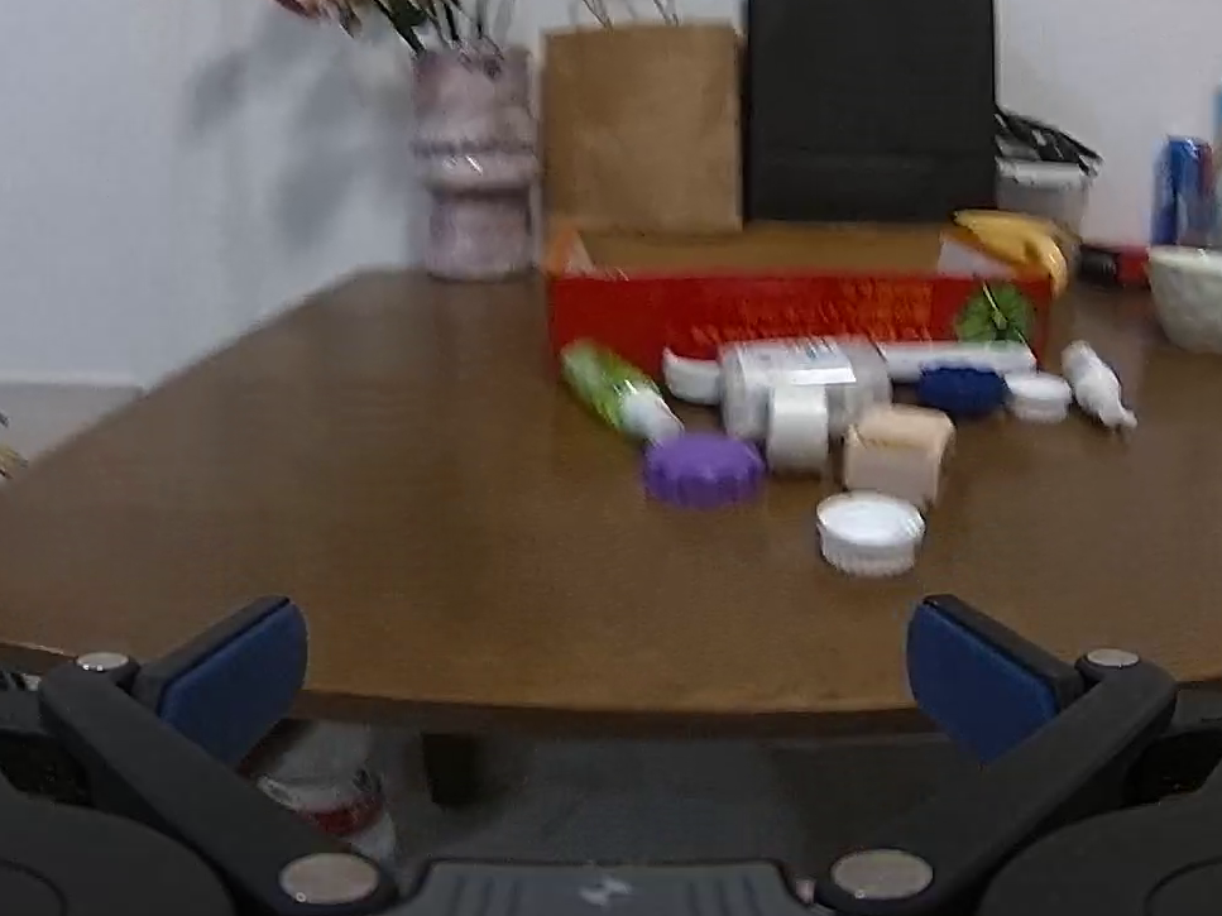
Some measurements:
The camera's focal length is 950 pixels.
Question: Were the flower vase swapped with the cream plug adapter, would the flower vase move toward the right side of the frame?
A. no
B. yes
Answer: B

Question: Should the camera pan left to bring the black bag located at [871, 92] to the centre of the shot?
A. no
B. yes
Answer: A

Question: Hit the small white bottle located at [1098, 402] from its left side, as seen in the image: would it move toward the picture's middle?
A. yes
B. no
Answer: B

Question: After the flower vase and the small white bottle located at [1098, 402] trade places, the flower vase ends up on which side of where it started in the image, left or right?
A. left
B. right
Answer: B

Question: Would the blue lid located at [963, 389] have to move leftward in the picture to reach its centre?
A. yes
B. no
Answer: A

Question: If the image were displayed upside down on a monitor, which of the purple lid located at [704, 471] or the flower vase would a viewer see further down the screen?
A. the flower vase
B. the purple lid
Answer: A

